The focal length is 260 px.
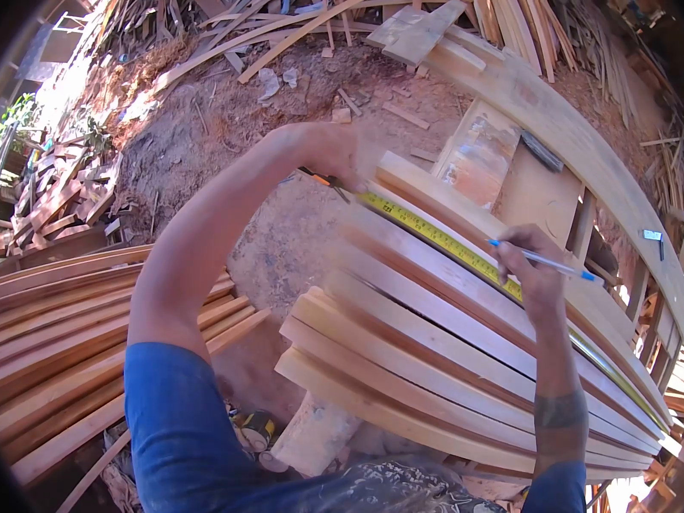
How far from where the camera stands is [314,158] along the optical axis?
279 mm

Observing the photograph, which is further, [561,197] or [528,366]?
[561,197]

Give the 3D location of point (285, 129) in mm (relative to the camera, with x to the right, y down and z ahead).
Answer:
(-62, -136, 254)

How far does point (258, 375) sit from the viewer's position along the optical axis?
126.4cm

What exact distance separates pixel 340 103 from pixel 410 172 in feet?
3.920

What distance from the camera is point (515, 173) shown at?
47.9cm

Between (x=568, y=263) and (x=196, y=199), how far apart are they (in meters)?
0.742

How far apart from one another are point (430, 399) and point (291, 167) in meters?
0.373

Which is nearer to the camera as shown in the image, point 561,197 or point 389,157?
point 389,157

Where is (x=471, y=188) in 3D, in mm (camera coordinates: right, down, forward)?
(246, -132, 446)

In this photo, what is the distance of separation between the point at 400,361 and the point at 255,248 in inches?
43.30

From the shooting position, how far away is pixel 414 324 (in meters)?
0.360

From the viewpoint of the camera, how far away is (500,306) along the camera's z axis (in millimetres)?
345

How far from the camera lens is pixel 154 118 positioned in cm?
123.0

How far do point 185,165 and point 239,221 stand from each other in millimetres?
1323

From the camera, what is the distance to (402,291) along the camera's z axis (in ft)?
1.196

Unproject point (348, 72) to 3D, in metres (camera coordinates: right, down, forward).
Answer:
(0.019, -1.065, 1.252)

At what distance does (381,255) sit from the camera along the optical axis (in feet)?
1.222

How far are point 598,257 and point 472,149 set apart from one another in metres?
0.821

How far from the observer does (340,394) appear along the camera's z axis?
0.357 m
